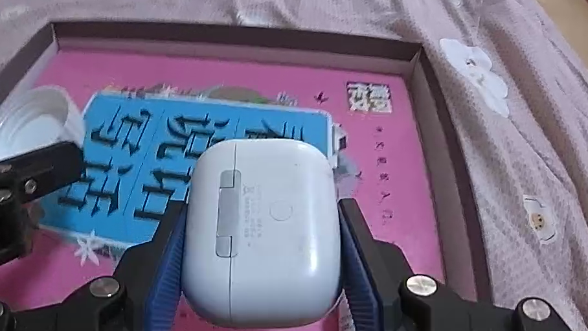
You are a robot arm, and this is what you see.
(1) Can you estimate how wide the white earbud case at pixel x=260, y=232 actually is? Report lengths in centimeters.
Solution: 4.2cm
